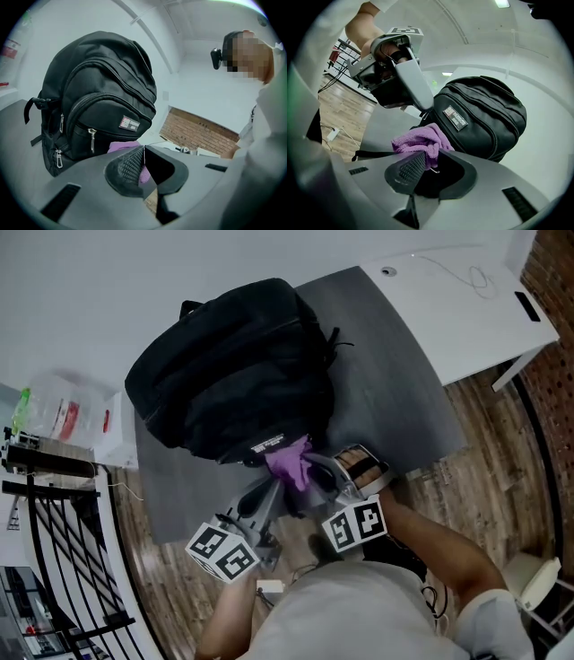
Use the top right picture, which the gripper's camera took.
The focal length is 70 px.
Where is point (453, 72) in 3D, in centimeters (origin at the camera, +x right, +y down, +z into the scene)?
(48.3, -96.3, 130.7)

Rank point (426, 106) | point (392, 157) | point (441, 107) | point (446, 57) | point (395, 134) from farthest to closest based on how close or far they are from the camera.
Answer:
point (446, 57), point (395, 134), point (441, 107), point (426, 106), point (392, 157)

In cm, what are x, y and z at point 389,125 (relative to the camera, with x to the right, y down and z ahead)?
(-30.0, 6.3, 43.4)

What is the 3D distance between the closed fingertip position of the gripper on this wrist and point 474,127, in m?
0.091

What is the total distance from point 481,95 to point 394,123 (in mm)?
559

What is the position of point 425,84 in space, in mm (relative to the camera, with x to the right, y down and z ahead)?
(-10, -43, 89)

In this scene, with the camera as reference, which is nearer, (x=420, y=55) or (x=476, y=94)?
(x=476, y=94)

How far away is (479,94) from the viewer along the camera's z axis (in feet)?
0.540

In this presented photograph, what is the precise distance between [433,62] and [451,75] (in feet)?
5.231

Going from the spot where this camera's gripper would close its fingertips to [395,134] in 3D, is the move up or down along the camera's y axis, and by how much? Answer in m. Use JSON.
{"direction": "down", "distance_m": 0.066}

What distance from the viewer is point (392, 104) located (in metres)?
0.126

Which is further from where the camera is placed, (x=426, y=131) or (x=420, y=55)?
(x=420, y=55)

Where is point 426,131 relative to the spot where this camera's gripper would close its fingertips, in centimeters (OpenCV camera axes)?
(-0.3, -2.7, 0.5)

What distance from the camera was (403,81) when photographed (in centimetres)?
8.1

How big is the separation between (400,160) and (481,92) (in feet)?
0.821

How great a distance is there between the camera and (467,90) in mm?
189

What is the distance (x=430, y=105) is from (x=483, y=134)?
3.93 inches

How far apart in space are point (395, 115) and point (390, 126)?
0.714ft

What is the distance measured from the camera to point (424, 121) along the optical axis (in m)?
0.200

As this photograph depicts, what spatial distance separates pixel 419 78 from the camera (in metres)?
0.085

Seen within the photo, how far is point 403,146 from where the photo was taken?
0.313 ft

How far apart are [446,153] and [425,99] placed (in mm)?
82

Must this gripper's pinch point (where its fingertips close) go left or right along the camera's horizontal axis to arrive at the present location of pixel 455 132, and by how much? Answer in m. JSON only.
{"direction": "right", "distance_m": 0.052}

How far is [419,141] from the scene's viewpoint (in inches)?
4.03

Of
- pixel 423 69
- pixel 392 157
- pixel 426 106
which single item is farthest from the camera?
pixel 423 69

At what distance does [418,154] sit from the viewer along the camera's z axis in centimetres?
8.3
